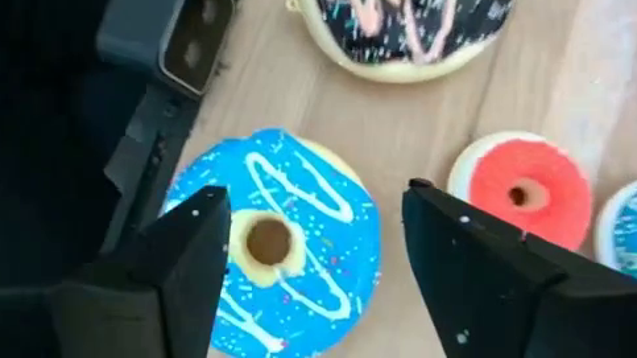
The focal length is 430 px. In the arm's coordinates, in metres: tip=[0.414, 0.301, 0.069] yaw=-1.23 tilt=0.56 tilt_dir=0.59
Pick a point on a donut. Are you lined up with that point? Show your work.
Donut: pixel (515, 177)
Where the gripper would land: (323, 197)
Error right in the picture ≈ 0.067 m
Error up in the picture ≈ 0.006 m
Picture right, in the arm's axes = (cos(yaw), sin(yaw)) = (cos(-1.23), sin(-1.23)) = (0.334, -0.942)
Picture up, in the arm's axes = (-sin(yaw), cos(yaw)) = (0.942, 0.334)
Move = error right × picture right + error up × picture up = 0.067 × (0.334, -0.942) + 0.006 × (0.942, 0.334) = (0.028, -0.061) m
New position = tip + move = (0.414, 0.301) + (0.028, -0.061) = (0.442, 0.240) m
Length of the move = √(0.028² + (-0.061)²) = 0.067 m
Lined up (within 0.02 m)? 0.067 ≥ 0.02, so no
